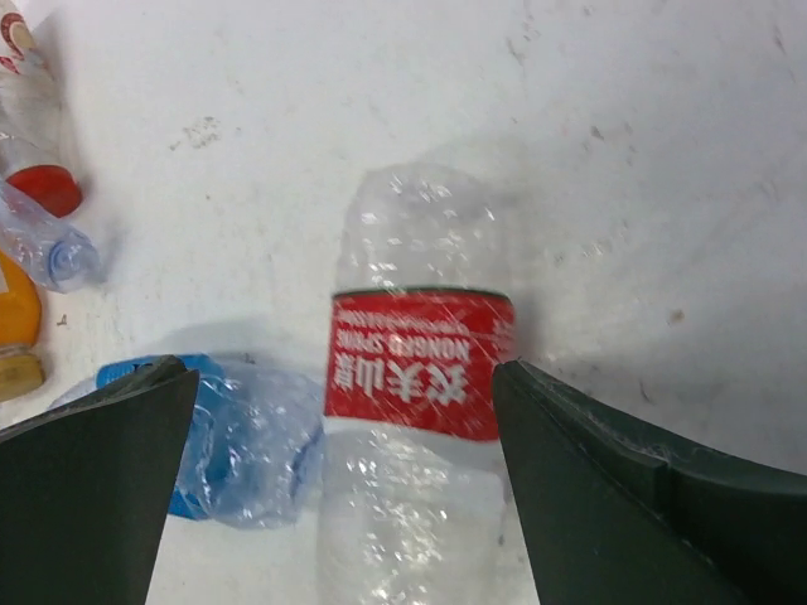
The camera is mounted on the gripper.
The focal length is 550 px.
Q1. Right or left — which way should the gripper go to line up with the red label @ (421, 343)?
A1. Right.

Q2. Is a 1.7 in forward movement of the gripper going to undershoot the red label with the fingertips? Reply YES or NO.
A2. NO.

